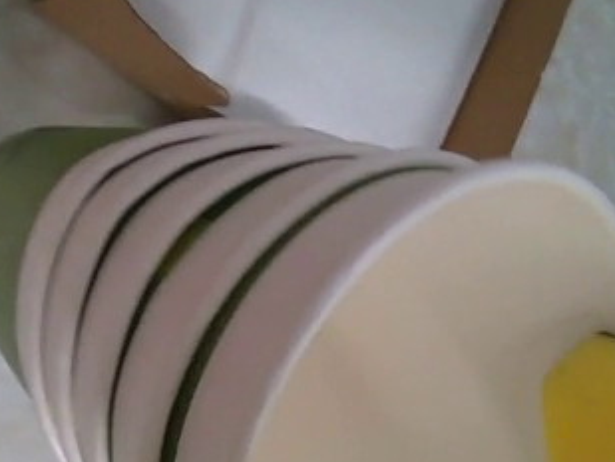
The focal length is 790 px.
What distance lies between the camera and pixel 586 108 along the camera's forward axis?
52.2cm

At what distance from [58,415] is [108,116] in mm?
183

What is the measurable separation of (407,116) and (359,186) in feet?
0.906

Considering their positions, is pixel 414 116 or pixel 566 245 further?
pixel 414 116

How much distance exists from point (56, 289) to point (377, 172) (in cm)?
6.5

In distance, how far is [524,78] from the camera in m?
0.393

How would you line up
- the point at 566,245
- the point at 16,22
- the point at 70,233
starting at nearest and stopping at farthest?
the point at 566,245, the point at 70,233, the point at 16,22

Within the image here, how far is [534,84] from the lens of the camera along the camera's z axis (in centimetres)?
38.6

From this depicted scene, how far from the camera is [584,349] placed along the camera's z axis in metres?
0.138

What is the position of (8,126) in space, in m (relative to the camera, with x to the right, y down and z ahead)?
(-0.107, -0.038, 0.274)

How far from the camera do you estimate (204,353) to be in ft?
0.332

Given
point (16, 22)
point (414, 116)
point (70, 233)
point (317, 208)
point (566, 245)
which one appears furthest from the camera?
point (414, 116)

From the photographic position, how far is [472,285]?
0.146m

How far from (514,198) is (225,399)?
55 millimetres

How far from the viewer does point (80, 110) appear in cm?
29.3

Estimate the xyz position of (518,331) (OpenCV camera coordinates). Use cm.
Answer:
(3.8, 1.9, 14.7)

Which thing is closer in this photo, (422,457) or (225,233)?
(225,233)

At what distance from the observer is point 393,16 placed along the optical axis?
37.0 centimetres

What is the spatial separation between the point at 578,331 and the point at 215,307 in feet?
0.232

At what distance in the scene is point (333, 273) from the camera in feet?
0.308

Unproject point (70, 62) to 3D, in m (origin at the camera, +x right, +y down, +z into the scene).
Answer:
(-0.088, -0.063, 0.288)

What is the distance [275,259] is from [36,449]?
22.9 cm
